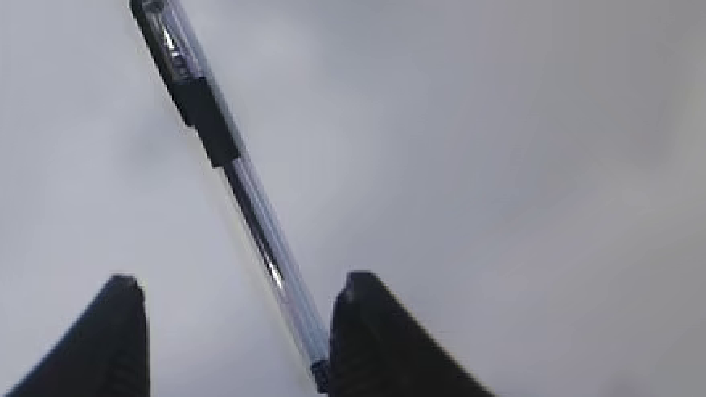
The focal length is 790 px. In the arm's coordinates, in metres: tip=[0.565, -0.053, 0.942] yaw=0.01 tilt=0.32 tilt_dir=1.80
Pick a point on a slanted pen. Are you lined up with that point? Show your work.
Slanted pen: at (225, 155)
Going straight down, the gripper lands at: (256, 159)
Gap right in the image ≈ -0.010 m
Gap up in the image ≈ 0.002 m
Image right, in the arm's axes = (cos(yaw), sin(yaw)) = (cos(0.01), sin(0.01)) = (1.000, 0.010)
Image up, in the arm's axes = (-sin(yaw), cos(yaw)) = (-0.010, 1.000)
Move = gap right × image right + gap up × image up = -0.010 × (1.000, 0.010) + 0.002 × (-0.010, 1.000) = (-0.010, 0.002) m
New position = tip + move = (0.565, -0.053) + (-0.010, 0.002) = (0.555, -0.051) m
Length of the move = √((-0.010)² + 0.002²) = 0.010 m
Lined up (within 0.02 m)? 0.010 < 0.02, so yes
